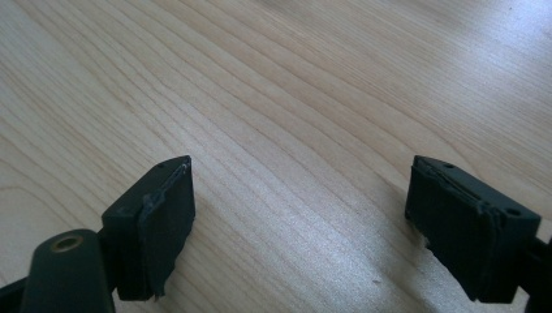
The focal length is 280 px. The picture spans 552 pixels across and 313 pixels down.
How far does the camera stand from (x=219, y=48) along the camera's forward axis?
0.145m

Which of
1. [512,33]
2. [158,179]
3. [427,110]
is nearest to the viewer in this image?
[158,179]

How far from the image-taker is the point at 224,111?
0.126m

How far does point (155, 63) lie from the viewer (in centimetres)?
14.1

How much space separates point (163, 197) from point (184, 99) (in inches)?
2.82

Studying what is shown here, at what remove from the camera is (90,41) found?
150 mm

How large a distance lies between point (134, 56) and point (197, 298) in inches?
4.70

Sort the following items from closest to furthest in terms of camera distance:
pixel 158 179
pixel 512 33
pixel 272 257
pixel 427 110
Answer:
pixel 158 179 → pixel 272 257 → pixel 427 110 → pixel 512 33

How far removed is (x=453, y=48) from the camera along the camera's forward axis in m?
0.144

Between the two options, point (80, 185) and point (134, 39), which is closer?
point (80, 185)

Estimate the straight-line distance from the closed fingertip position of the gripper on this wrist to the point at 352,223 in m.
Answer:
0.027

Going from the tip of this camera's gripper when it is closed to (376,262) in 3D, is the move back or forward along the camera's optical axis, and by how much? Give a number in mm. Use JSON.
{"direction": "back", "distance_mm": 18}

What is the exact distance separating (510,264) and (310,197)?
0.059 meters

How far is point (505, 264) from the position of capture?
61 millimetres

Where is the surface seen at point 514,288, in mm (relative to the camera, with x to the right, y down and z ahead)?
(53, 29, 62)

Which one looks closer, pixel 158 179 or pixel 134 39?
pixel 158 179

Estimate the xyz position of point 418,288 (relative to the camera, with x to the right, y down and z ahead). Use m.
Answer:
(0.046, 0.042, 0.091)

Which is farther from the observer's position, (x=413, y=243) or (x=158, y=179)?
(x=413, y=243)

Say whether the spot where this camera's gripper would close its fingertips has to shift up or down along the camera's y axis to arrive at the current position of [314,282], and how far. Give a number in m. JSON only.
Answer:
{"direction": "down", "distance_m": 0.033}

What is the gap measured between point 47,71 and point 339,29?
0.494ft

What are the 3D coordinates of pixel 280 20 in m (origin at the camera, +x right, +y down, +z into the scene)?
(0.003, -0.076, 0.156)

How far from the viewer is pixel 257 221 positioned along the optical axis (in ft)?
0.334

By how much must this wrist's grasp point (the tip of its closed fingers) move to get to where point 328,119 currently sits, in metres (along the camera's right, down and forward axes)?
(0.014, -0.025, 0.011)

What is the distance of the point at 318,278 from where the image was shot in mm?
93

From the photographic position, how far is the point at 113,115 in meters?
0.126

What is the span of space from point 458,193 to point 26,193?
0.481ft

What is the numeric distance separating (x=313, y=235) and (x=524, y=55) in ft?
0.469
